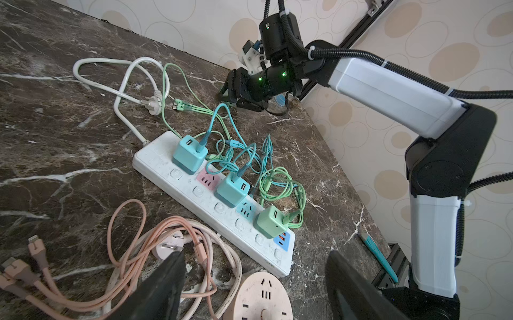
Query: Sliding the white power strip near (158, 166) away from the round pink socket near (260, 296)? Push it right or left, as the camera sees it?
A: right
B: left
Result: B
Query: Keeping the round pink socket near (260, 296) visible while masking the white power strip near (158, 166), from which side of the image should a card slide in: right or left?
A: right
B: left
Result: B
